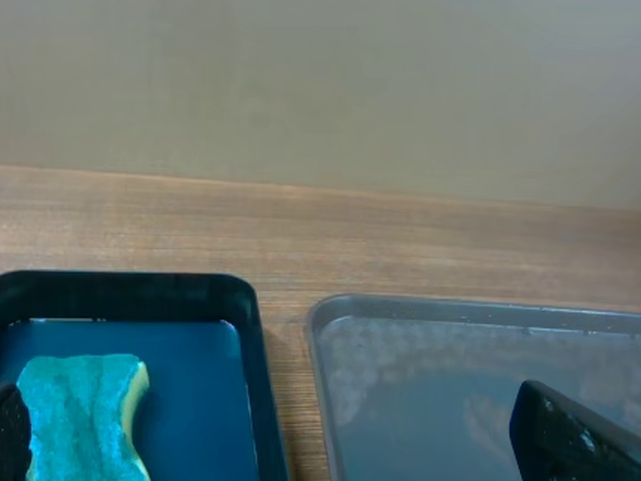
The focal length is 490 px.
<question>What is the distance between the camera and the surface at (194, 50)?
(1) 0.524 metres
(2) 2.479 metres
(3) 1.140 metres</question>
<answer>1</answer>
<question>Along the viewing direction, how far away is the surface at (619, 475)?
(1) 0.071 metres
(2) 0.014 metres
(3) 0.042 metres
(4) 0.024 metres</question>
<answer>1</answer>
<question>From the camera, how far is the surface at (577, 277)?
(1) 0.763 metres
(2) 0.385 metres
(3) 0.542 metres
(4) 0.274 metres</question>
<answer>3</answer>
<question>Can you tell me whether the surface at (435, 165) or the surface at (208, 277) is closer to the camera?
(1) the surface at (208, 277)
(2) the surface at (435, 165)</question>
<answer>1</answer>
<question>Check which of the surface at (531, 427) and the surface at (3, 29) is farther from the camera.
(1) the surface at (3, 29)
(2) the surface at (531, 427)</question>
<answer>1</answer>
